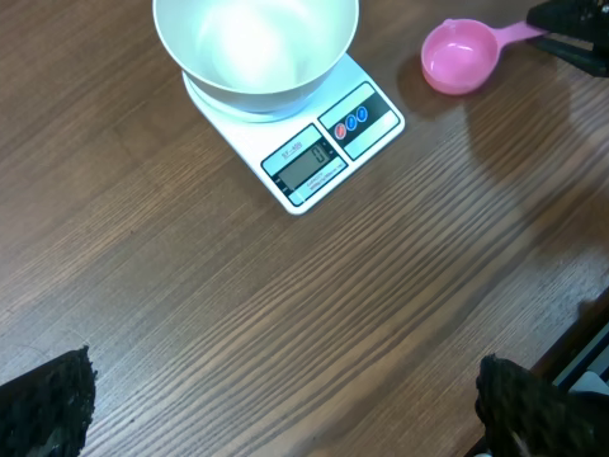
What's the depth of the point at (151, 116) in this frame?

41.3 cm

What's farther from the viewpoint: the point at (36, 414) or the point at (241, 139)?

the point at (241, 139)

What is the Euclidean distance between the point at (5, 262) and the point at (151, 116)?

19.5 cm

So how far is the point at (241, 139) from the point at (36, 414)?

33.8 cm

Please compute the straight-line distance between the point at (220, 357) and the point at (485, 274).

26.5 cm

How far is the point at (485, 274) from me, looking through this camera?

40.5 cm

camera to the point at (473, 273) distance pls

40.4 cm

What is the depth value of the point at (5, 262)?

37.5 cm

